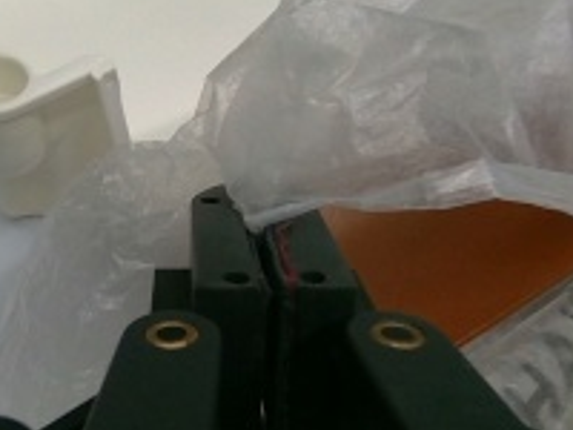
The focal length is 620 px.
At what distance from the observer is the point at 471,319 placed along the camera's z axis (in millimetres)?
163

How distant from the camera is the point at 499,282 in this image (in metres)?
0.173

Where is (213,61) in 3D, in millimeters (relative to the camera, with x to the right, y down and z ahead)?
(-32, -65, 262)

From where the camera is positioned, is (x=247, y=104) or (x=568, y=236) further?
(x=568, y=236)

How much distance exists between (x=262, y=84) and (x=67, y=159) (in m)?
0.068

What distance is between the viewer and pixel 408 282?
0.537 feet

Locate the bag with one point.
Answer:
[508, 41]

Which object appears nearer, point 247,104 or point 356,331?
point 356,331

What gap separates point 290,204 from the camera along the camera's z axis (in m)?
0.105

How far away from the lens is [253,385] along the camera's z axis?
81 millimetres

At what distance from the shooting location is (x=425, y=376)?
0.068 m

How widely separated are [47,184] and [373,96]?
10.7 centimetres

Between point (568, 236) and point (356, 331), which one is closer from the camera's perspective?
point (356, 331)

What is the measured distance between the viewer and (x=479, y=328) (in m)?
0.164

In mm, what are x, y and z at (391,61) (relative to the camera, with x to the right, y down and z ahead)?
(18, -28, 117)

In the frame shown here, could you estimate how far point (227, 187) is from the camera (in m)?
0.115

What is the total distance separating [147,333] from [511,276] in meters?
0.127

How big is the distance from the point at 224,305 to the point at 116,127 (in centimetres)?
8.4
